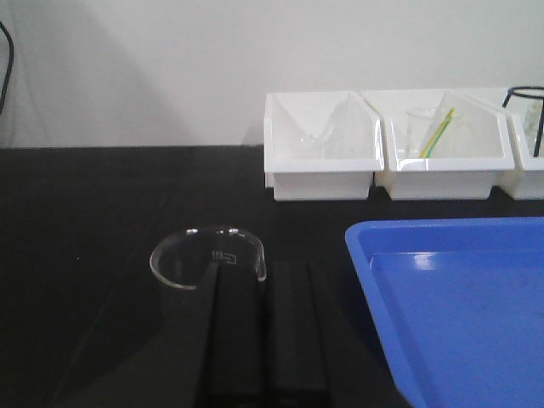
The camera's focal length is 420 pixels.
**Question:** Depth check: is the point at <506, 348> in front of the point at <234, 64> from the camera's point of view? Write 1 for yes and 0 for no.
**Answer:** 1

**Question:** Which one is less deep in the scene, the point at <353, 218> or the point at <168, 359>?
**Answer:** In the depth comparison of the point at <353, 218> and the point at <168, 359>, the closer one is the point at <168, 359>.

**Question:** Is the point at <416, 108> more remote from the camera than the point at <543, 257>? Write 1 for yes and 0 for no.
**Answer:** 1

